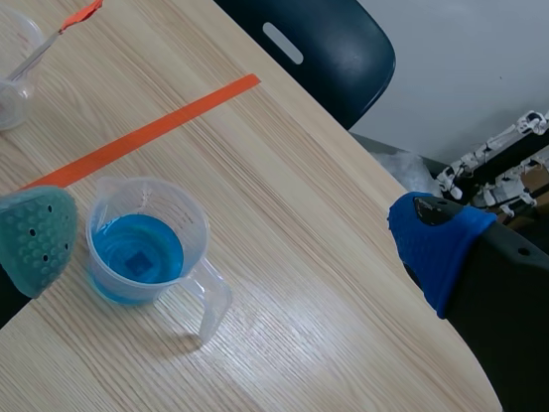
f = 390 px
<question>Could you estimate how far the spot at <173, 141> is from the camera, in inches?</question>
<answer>roughly 18.1 in</answer>
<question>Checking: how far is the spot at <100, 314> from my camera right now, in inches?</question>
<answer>roughly 13.4 in</answer>
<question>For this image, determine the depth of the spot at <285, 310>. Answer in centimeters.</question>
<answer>roughly 42.6 cm</answer>
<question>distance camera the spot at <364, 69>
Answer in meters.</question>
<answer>roughly 0.684 m</answer>
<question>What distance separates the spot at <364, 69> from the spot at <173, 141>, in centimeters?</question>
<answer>roughly 39.6 cm</answer>
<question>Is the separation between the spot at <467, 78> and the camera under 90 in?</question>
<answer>yes</answer>
